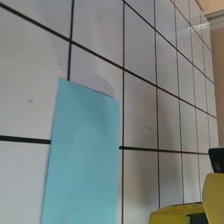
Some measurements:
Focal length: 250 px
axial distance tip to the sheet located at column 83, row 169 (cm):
12
